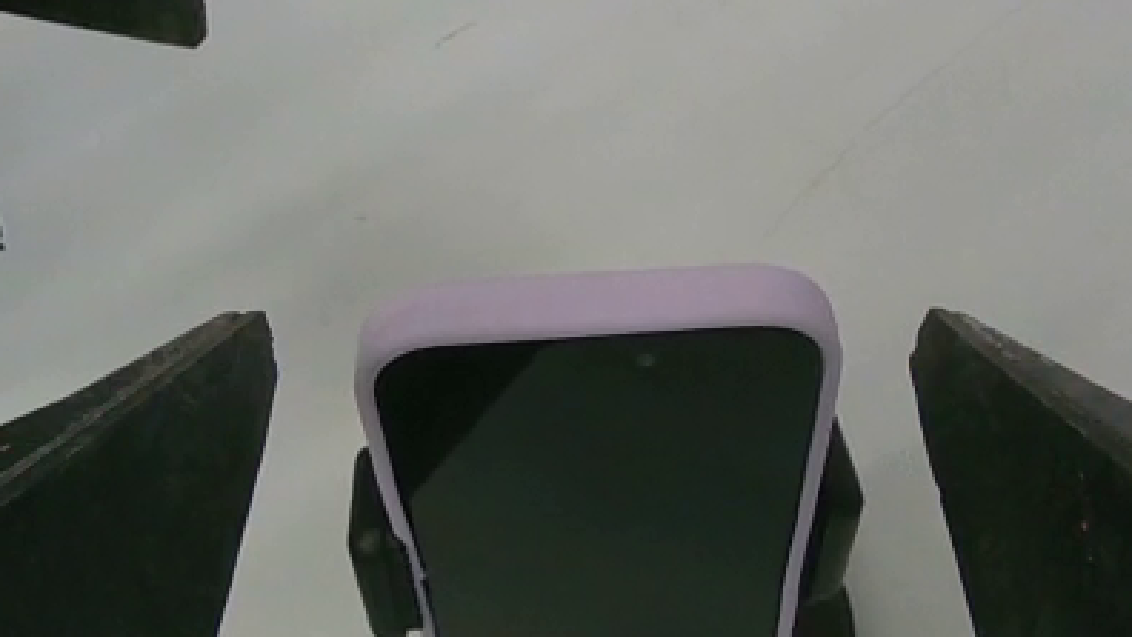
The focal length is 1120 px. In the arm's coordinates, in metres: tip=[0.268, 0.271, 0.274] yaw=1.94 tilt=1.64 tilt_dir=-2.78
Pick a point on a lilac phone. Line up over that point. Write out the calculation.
Lilac phone: pixel (601, 444)
Going straight down, the gripper lands at: (649, 623)
Gap right in the image ≈ -0.003 m
Gap up in the image ≈ 0.009 m
Image right, in the arm's axes = (cos(yaw), sin(yaw)) = (cos(1.94), sin(1.94)) = (-0.361, 0.933)
Image up, in the arm's axes = (-sin(yaw), cos(yaw)) = (-0.933, -0.361)
Move = gap right · image right + gap up · image up = -0.003 · (-0.361, 0.933) + 0.009 · (-0.933, -0.361) = (-0.007, -0.006) m
Goal = tip + move = (0.268, 0.271) + (-0.007, -0.006) = (0.261, 0.265) m
Length of the move = √((-0.007)² + (-0.006)²) = 0.009 m
Already lined up (within 0.02 m)? 0.009 < 0.02, so yes
